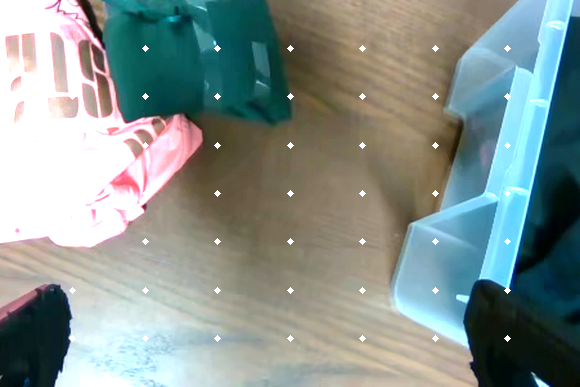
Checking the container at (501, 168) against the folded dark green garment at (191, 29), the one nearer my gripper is the container.
